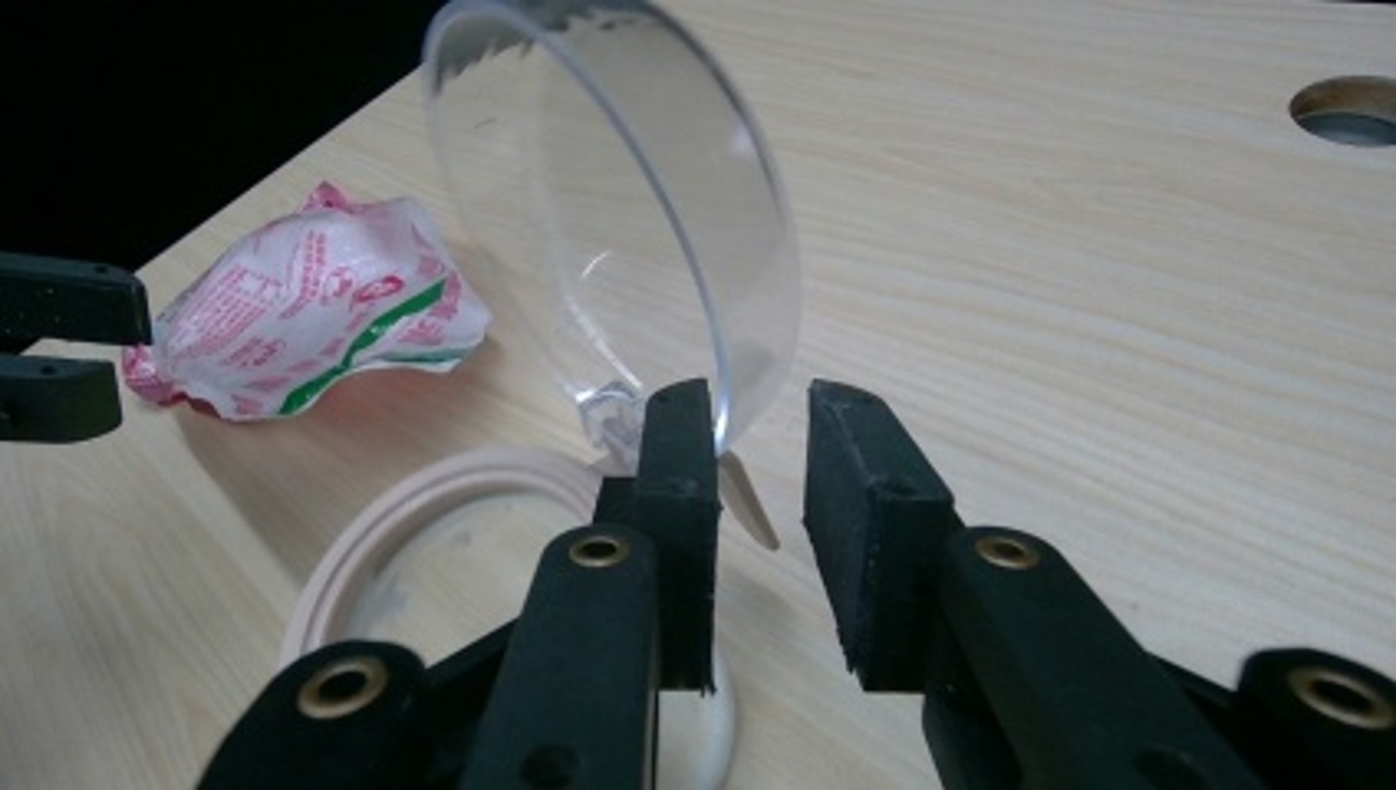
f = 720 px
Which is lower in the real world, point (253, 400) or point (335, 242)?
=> Point (253, 400)
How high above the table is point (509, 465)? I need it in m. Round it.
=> 0.09 m
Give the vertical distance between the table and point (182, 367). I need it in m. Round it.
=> 0.04 m
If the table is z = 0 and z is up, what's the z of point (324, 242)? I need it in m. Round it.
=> 0.05 m
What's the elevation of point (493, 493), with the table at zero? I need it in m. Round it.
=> 0.09 m
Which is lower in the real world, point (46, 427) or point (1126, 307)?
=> Point (1126, 307)
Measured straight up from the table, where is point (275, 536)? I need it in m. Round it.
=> 0.00 m
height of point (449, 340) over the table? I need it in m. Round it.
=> 0.03 m
